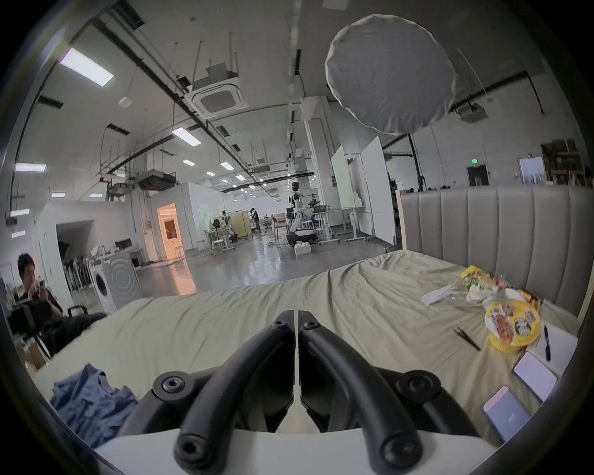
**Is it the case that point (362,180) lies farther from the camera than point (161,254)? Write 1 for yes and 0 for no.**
0

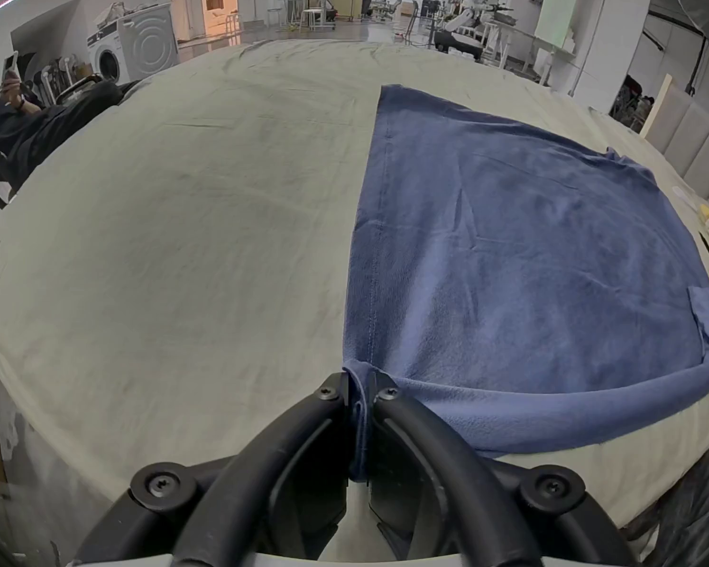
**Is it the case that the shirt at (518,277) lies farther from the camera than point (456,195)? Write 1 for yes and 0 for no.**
0

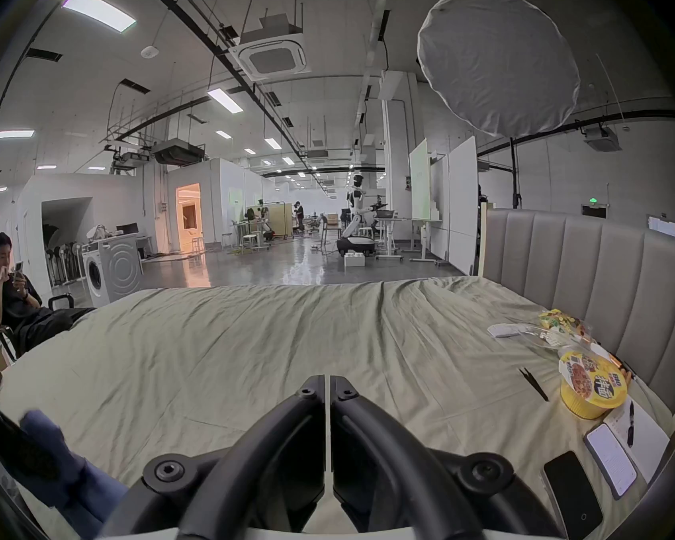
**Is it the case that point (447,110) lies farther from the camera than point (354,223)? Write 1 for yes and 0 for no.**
1

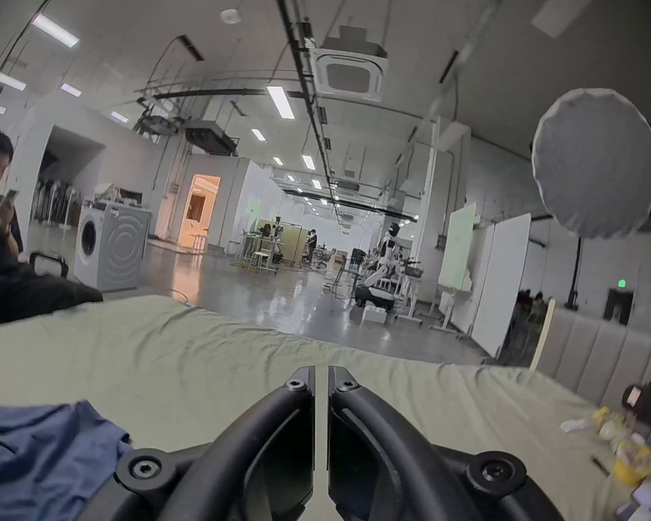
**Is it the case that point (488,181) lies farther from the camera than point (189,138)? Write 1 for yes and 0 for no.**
1

